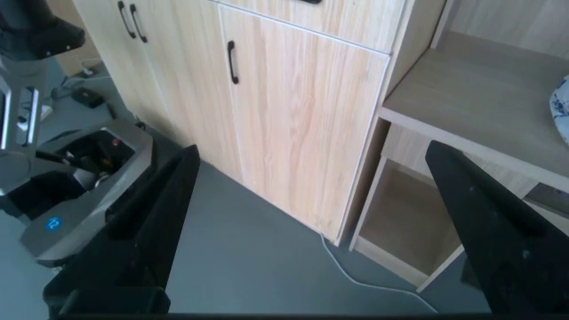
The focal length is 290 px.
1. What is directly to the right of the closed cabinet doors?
An open wooden shelf unit
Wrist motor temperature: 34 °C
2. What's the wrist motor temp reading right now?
The wrist motor temperature reads 34 °C.
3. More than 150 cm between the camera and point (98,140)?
No
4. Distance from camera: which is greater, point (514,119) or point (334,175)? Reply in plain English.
Point (334,175) is farther.
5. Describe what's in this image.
A wrist camera view shows two dark gripper fingers in front of light wood cabinets with black handles, with open shelving on the right, a cable on the grey floor and some robotic-looking equipment on the left.
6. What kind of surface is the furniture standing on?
A plain grey floor
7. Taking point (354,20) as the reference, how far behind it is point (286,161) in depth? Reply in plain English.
Around 38.0 cm deeper.
